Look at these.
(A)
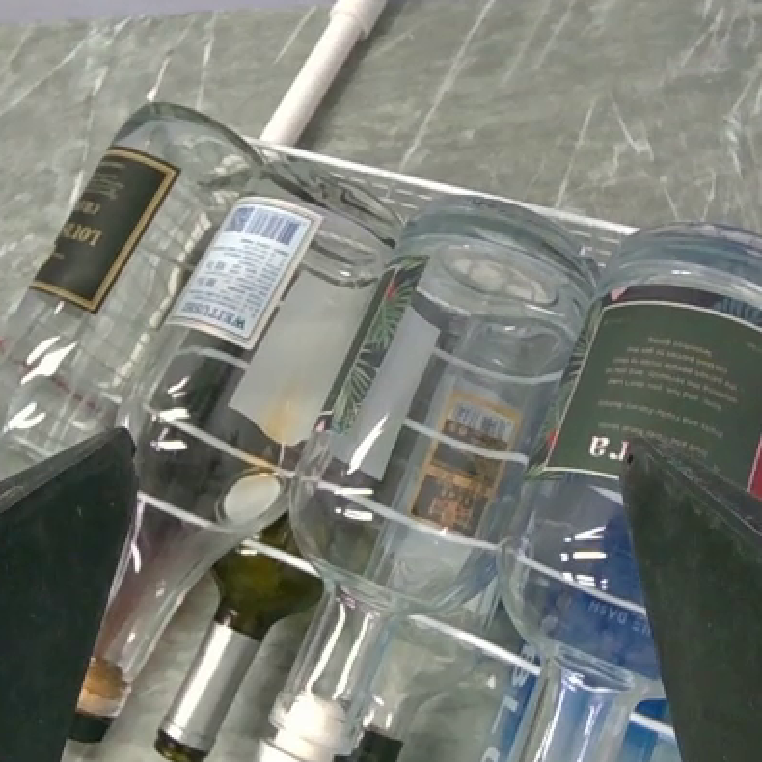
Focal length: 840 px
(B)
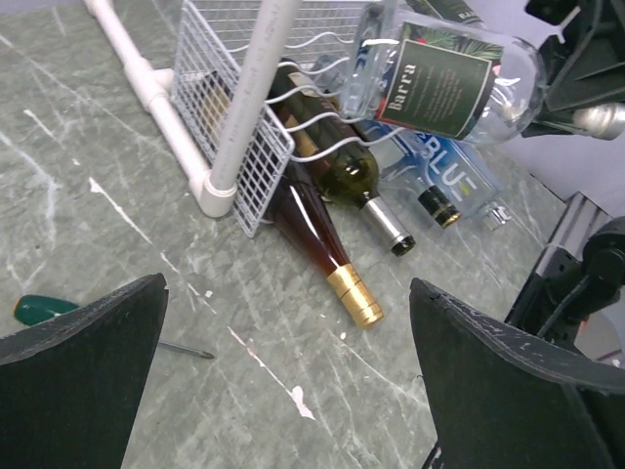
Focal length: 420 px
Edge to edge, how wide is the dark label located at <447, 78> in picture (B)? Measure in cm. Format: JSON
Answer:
{"value_cm": 7.5}
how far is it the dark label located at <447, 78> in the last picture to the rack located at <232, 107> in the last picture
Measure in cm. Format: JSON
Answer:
{"value_cm": 16.9}
